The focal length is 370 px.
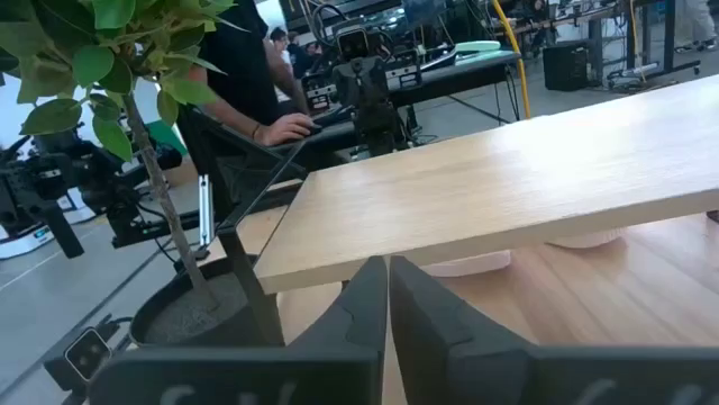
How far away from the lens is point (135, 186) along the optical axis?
2.704 feet

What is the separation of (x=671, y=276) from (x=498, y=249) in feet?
0.817

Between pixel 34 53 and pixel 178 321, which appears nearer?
pixel 34 53

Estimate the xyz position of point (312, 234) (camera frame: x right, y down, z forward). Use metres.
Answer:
(-0.027, 0.018, 0.226)

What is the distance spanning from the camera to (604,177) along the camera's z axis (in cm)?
18.8

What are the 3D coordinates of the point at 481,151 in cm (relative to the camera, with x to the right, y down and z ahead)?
(9.5, -4.0, 27.6)

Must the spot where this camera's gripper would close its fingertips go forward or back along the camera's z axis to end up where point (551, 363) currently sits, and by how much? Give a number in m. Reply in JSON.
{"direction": "back", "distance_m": 0.074}

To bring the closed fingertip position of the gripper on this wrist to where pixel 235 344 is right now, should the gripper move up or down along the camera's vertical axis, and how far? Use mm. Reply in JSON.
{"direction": "down", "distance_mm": 87}

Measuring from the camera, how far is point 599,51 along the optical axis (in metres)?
3.466

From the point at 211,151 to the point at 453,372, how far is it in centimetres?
80.0

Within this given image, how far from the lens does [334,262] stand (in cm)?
18.8

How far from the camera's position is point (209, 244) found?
2.262 feet

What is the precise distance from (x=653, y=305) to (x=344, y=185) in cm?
26.5

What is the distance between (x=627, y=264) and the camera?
34.0cm

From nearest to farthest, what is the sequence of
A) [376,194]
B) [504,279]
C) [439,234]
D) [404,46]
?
[439,234] → [376,194] → [504,279] → [404,46]

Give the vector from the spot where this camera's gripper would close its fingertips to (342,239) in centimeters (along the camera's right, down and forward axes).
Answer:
(-1.9, 0.1, 10.0)

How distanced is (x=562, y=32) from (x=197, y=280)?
175.61 inches

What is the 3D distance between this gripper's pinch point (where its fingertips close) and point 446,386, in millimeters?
50

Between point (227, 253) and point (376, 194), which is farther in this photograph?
point (376, 194)

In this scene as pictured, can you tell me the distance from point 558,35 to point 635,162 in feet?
14.377

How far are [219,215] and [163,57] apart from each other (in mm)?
593

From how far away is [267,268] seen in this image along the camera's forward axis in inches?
7.91

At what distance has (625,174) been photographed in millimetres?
185

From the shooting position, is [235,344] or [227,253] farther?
[235,344]

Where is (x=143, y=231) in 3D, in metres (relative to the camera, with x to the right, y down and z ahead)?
(-0.489, 0.061, 0.833)

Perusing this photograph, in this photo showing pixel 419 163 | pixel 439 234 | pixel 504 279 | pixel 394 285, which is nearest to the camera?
pixel 394 285

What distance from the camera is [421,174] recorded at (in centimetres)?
26.4
